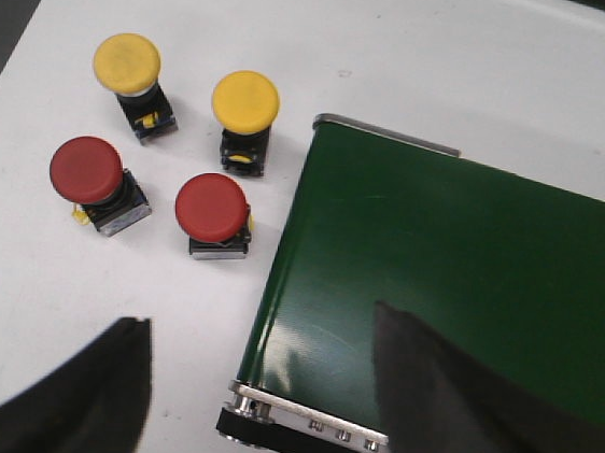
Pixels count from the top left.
The camera is separated from the red button at (86, 164) by 28.7 cm.
The red button at (86, 164) is roughly 3.7 cm across.
Edge to edge, the yellow button at (244, 97) spans 3.8 cm.
